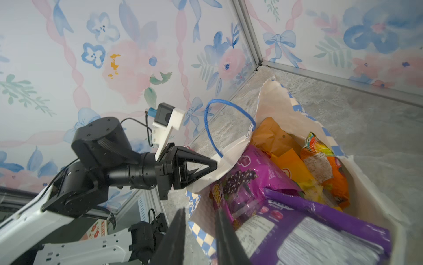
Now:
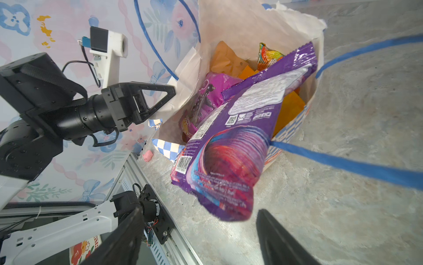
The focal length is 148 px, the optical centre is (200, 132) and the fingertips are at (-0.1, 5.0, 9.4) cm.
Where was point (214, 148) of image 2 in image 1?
out of view
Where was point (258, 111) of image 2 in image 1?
out of view
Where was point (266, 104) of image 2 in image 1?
out of view
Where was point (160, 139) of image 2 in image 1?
[196, 222]
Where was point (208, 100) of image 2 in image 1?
[248, 187]
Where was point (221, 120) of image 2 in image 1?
[268, 256]
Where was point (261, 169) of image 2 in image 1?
out of view
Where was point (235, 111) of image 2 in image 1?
[285, 259]
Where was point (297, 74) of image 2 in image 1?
[365, 261]
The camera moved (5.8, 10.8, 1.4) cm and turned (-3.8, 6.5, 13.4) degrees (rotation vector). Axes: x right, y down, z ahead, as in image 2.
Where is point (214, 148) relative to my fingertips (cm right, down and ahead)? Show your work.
In image 1: out of view, so can't triangulate
Estimated depth ≈ 13.5 cm
Right of the camera = (x − centre x) × depth / focal length = (214 − 200) × 13.5 / 148 = 1.3 cm
Down from the camera = (y − centre y) × depth / focal length = (148 − 132) × 13.5 / 148 = 1.5 cm
Offset = (right, down, depth) − fingertips = (1.3, 1.5, 13.5) − (-0.1, 5.0, 9.4) = (1.4, -3.5, 4.1) cm
Between the fingers? no
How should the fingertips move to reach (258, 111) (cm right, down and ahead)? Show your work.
In image 1: out of view, so can't triangulate
Estimated depth ≈ 12.3 cm
Right of the camera ≈ 4.9 cm
Down from the camera ≈ -1.6 cm
Offset = (right, down, depth) − fingertips = (4.9, -1.6, 12.3) − (-0.1, 5.0, 9.4) = (5.0, -6.6, 2.9) cm
Between the fingers? no
